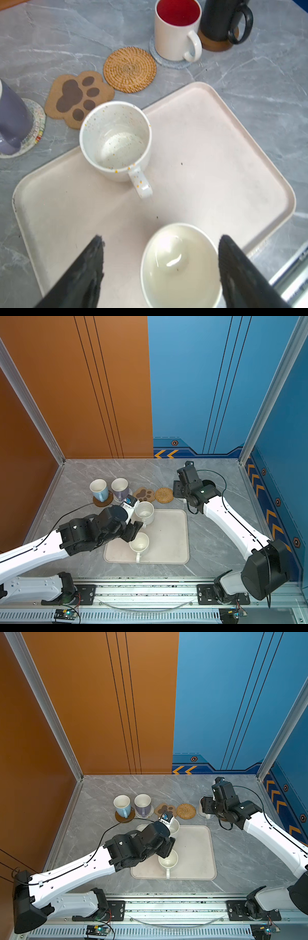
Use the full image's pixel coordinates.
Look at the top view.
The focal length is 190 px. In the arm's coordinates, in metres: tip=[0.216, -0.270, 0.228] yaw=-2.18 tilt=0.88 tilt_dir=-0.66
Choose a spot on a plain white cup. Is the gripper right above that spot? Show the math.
Plain white cup: pixel (179, 263)
Going straight down, the gripper lands at: (152, 238)
Gap right in the image: about 0.041 m
Gap up in the image: about -0.033 m
Image right, in the arm's axes = (cos(yaw), sin(yaw)) = (cos(-2.18), sin(-2.18)) = (-0.572, -0.820)
Image up, in the arm's axes = (-sin(yaw), cos(yaw)) = (0.820, -0.572)
Move = gap right * image right + gap up * image up = 0.041 * (-0.572, -0.820) + (-0.033) * (0.820, -0.572) = (-0.051, -0.015) m
Goal = tip + move = (0.216, -0.270) + (-0.051, -0.015) = (0.165, -0.285) m
Length of the move = sqrt((-0.051)^2 + (-0.015)^2) = 0.053 m
Lined up (within 0.02 m)? 0.053 >= 0.02, so no
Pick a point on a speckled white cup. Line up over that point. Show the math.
Speckled white cup: pixel (116, 141)
Going straight down, the gripper lands at: (152, 238)
Gap right in the image: about -0.062 m
Gap up in the image: about 0.136 m
Image right, in the arm's axes = (cos(yaw), sin(yaw)) = (cos(-2.18), sin(-2.18)) = (-0.572, -0.820)
Image up, in the arm's axes = (-sin(yaw), cos(yaw)) = (0.820, -0.572)
Move = gap right * image right + gap up * image up = -0.062 * (-0.572, -0.820) + 0.136 * (0.820, -0.572) = (0.147, -0.027) m
Goal = tip + move = (0.216, -0.270) + (0.147, -0.027) = (0.363, -0.297) m
Length of the move = sqrt(0.147^2 + (-0.027)^2) = 0.149 m
Lined up before moving (within 0.02 m)? 0.149 >= 0.02, so no
